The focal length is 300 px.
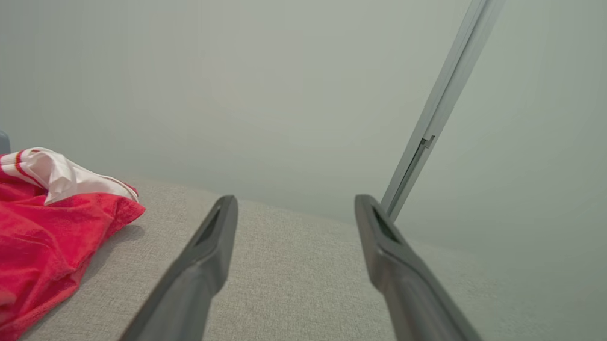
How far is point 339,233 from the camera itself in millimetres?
446

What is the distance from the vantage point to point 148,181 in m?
0.443

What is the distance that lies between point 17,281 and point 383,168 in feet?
2.222

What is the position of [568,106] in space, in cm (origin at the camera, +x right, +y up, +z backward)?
(63.6, 15.6, -69.4)

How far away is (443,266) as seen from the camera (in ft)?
1.413

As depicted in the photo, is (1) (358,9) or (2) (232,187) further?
(2) (232,187)

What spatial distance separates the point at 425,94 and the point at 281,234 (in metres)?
0.488

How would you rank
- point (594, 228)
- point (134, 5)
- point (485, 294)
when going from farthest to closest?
point (594, 228) > point (134, 5) > point (485, 294)

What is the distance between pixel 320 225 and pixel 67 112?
0.630 m

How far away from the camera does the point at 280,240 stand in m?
0.373

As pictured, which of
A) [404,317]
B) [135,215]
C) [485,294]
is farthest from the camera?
[485,294]

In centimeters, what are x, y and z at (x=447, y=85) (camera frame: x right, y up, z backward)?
(32.7, 19.4, -67.5)

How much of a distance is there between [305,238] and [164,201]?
0.638ft

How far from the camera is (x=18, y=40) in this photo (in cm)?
59.2

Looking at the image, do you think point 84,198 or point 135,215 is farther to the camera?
point 135,215

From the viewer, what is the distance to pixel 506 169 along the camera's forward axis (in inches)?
29.64

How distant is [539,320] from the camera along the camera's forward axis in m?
0.370

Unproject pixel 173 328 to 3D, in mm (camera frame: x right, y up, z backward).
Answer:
(-28, -34, -61)

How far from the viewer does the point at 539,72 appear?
66.6 cm

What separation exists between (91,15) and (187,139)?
0.993 feet

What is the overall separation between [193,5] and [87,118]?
34.8 centimetres

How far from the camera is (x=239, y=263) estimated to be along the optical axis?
1.025 ft
